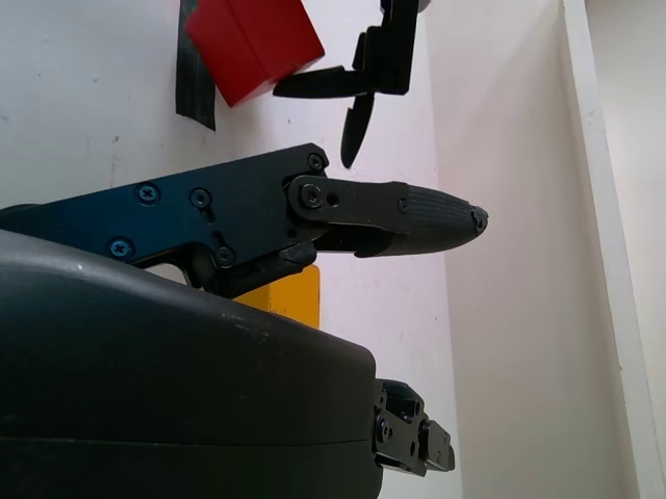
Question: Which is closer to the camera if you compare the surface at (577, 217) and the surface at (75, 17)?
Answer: surface at (75, 17)

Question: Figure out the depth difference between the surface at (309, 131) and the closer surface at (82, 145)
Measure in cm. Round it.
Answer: 16

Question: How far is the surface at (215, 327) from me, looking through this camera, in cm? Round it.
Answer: 6

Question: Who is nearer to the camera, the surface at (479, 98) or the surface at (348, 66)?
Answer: surface at (348, 66)

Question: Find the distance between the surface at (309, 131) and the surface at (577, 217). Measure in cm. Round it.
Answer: 35

